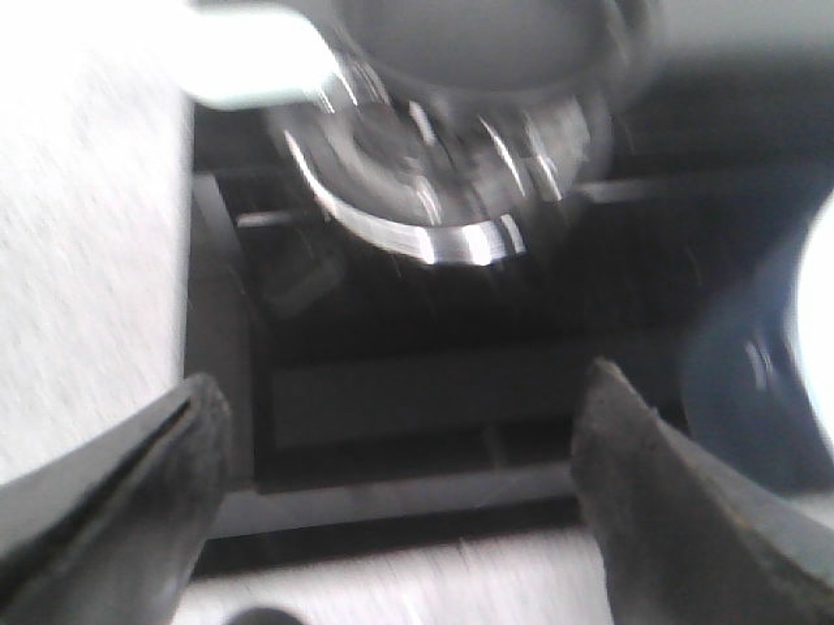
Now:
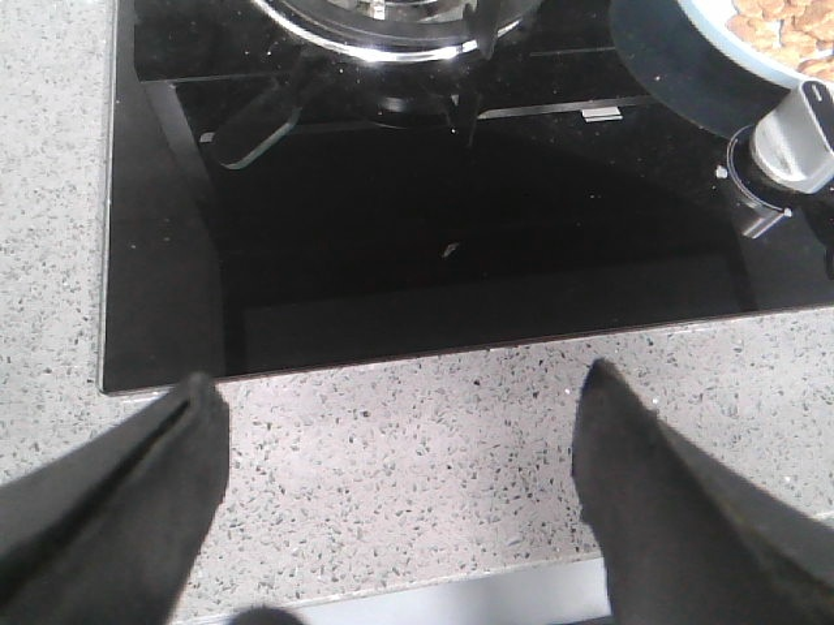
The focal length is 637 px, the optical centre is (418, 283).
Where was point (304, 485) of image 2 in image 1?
out of view
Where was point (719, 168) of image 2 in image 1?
[752, 347]
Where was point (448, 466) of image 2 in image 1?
out of view
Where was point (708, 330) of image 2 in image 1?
hidden
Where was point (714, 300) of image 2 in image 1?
hidden
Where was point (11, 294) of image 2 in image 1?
hidden
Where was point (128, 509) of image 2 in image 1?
on the gripper
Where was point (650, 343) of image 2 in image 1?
hidden
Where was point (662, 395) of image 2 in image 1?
hidden
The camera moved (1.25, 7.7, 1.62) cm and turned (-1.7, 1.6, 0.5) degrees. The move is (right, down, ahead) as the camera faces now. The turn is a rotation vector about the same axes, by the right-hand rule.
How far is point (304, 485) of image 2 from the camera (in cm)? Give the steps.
In image 1: out of view, so can't triangulate
Depth by eye ≈ 24.5 cm
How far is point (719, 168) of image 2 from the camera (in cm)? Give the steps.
In image 1: (752, 347)
Lens distortion: small
With the camera's turn undone = (752, 347) rotated by (1.7, -1.6, -0.5) degrees = (729, 324)
Disparity in y = 324 - 168 = 156 px
Pixels from centre = 324 - 283 = 41 px
Depth = (focal length · move down - pixels from centre · move ahead) / disparity = (637 · 7.7 - 41 · 1.62) / 156 = (4904.9 - 66.42) / 156 = 4838.48 / 156 = 31.0 cm
